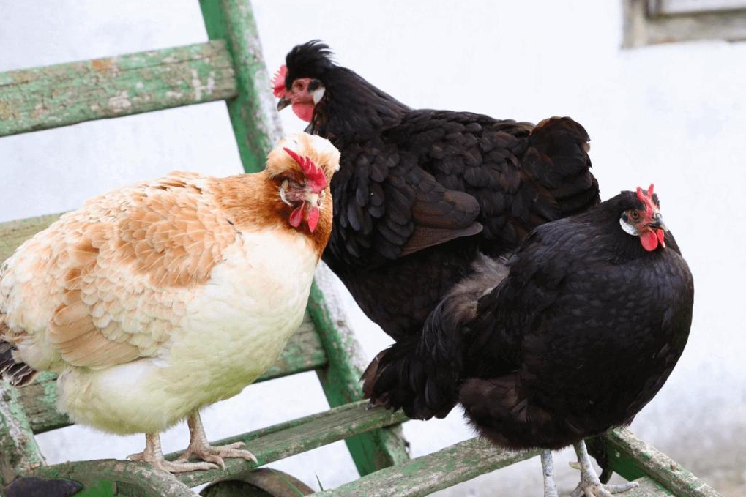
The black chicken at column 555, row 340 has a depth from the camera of 1.26 meters.
